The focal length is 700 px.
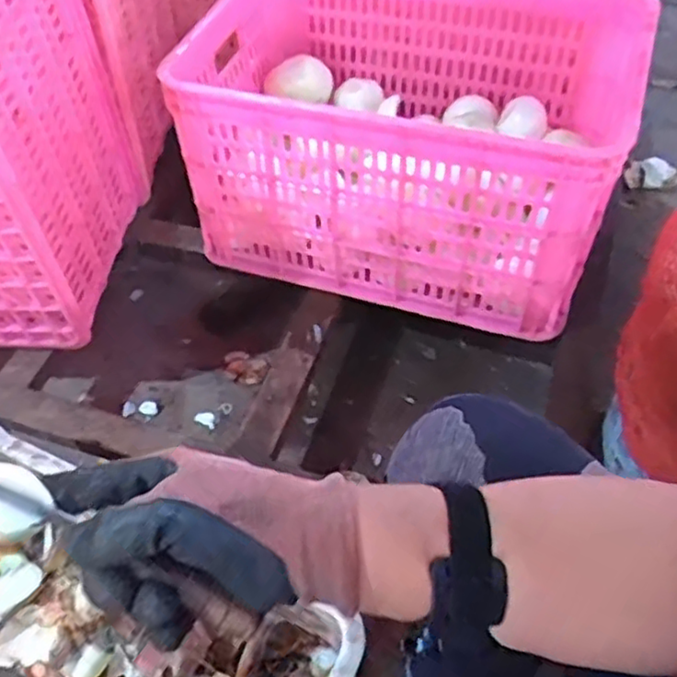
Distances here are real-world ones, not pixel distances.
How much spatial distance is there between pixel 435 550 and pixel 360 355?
691 mm

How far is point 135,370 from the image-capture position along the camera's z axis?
1.04 meters

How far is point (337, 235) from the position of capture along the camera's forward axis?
89.8 cm

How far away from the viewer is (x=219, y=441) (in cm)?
97.8

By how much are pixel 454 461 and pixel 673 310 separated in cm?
31.3

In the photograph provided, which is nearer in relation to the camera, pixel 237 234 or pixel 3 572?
pixel 3 572

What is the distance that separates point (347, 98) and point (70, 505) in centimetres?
84.3

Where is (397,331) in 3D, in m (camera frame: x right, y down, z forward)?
(0.087, -0.010, 1.036)

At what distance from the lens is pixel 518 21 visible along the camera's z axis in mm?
975

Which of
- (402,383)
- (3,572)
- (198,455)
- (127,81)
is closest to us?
(198,455)

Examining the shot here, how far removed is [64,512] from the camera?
0.35 meters

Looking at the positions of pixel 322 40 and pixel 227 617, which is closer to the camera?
pixel 227 617

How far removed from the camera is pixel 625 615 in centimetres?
33.1

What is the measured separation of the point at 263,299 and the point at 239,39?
389mm

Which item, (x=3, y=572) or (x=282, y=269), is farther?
(x=282, y=269)

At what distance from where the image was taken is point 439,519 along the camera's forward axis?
1.105 ft

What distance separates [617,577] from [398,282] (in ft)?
2.11

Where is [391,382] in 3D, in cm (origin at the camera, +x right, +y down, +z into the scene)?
(7.7, 6.5, 103.8)

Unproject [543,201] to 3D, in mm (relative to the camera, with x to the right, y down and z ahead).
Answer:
(222, -148, 779)

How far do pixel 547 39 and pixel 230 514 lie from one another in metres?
0.97

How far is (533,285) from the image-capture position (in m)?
0.89

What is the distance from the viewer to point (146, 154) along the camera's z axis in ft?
3.41

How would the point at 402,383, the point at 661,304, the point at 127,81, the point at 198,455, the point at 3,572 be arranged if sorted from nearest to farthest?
the point at 198,455, the point at 661,304, the point at 3,572, the point at 127,81, the point at 402,383
